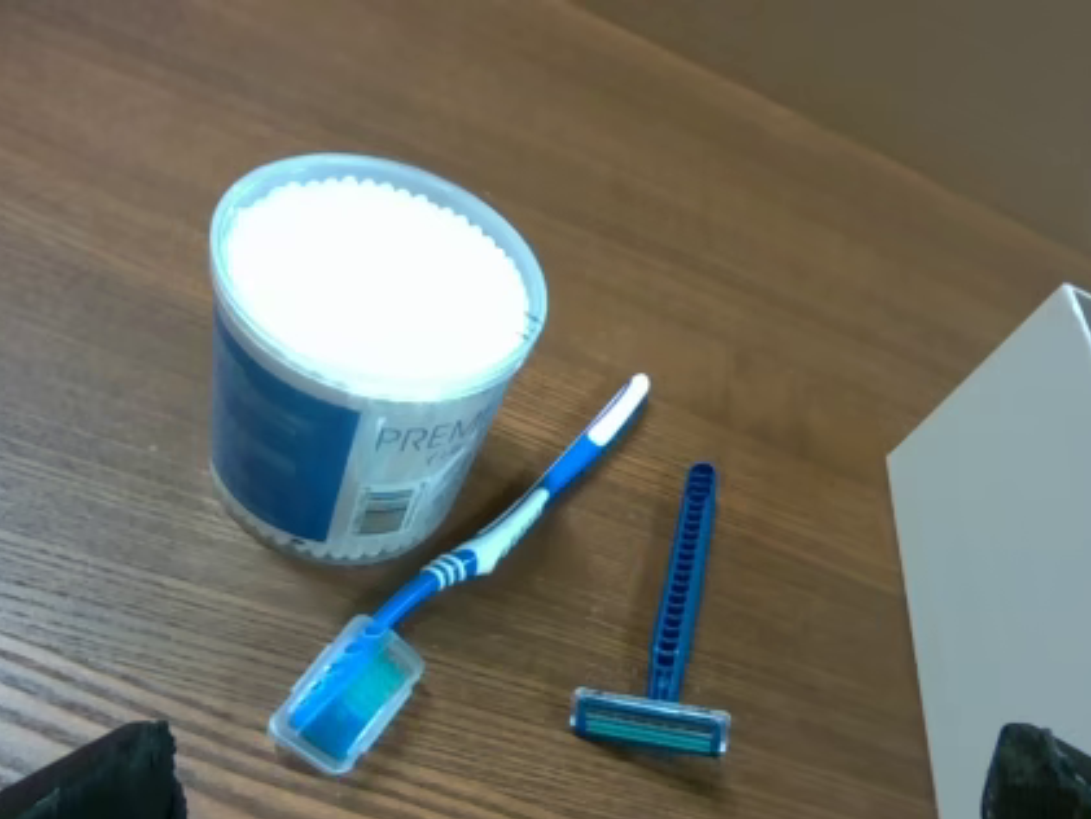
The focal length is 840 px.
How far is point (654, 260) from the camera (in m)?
0.394
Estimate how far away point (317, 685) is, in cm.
20.1
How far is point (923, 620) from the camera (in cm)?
30.3
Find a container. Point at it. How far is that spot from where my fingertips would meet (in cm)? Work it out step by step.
Where the fingertips would meet: at (581, 767), depth ≈ 9.5 cm
Container: at (345, 449), depth ≈ 19.8 cm
Forward = object depth − fingertip depth = 19.8 − 9.5 = 10.3 cm
Right of the fingertips ≈ -5.6 cm
Down from the fingertips ≈ -3.8 cm
Distance = √(forward² + right² + down²) = √(10.3² + (-5.6)² + (-3.8)²) = 12.3 cm
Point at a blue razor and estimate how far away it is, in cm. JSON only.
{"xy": [651, 721], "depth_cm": 23.3}
